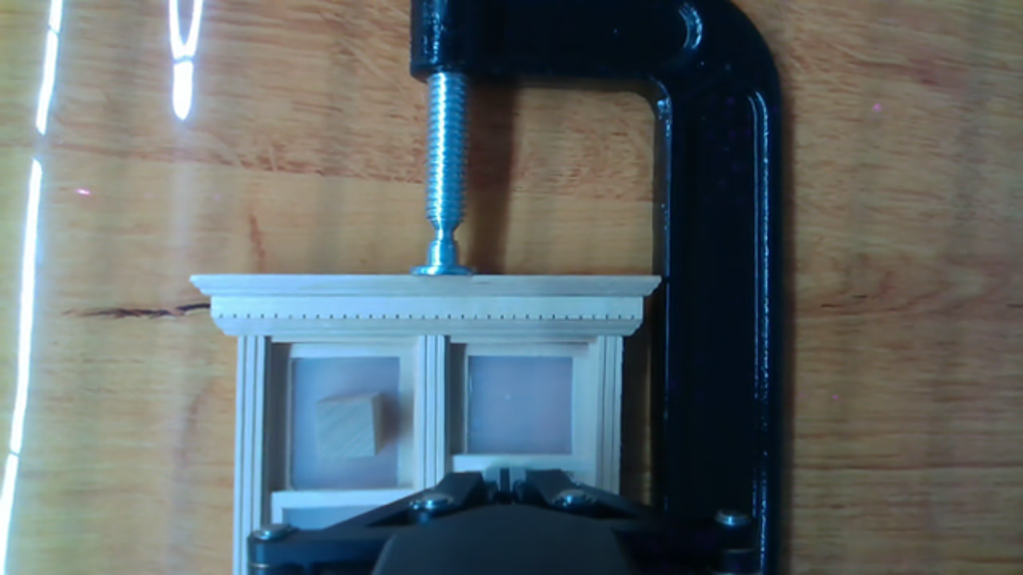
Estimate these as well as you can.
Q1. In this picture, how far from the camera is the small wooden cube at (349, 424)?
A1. 251 millimeters

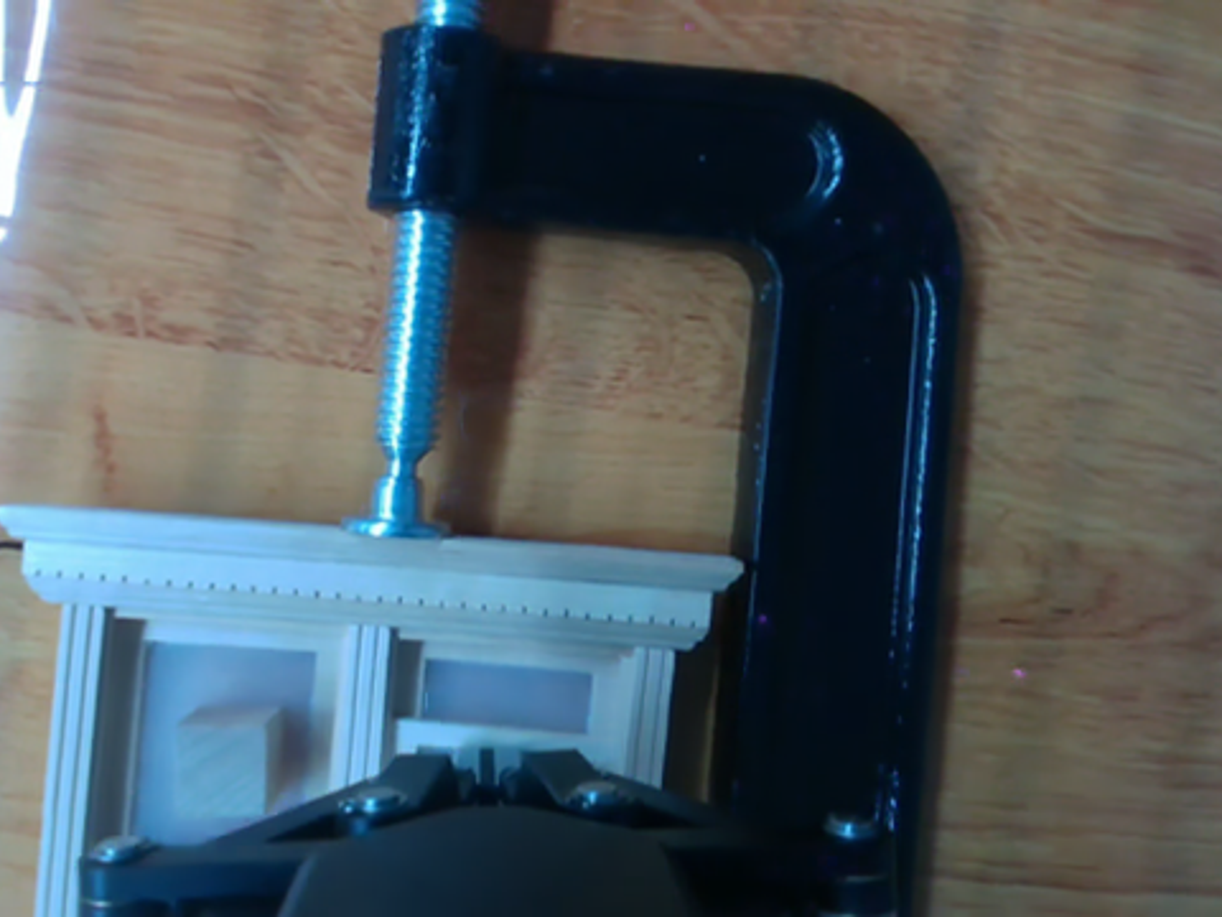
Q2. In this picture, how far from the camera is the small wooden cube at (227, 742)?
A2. 250 millimeters

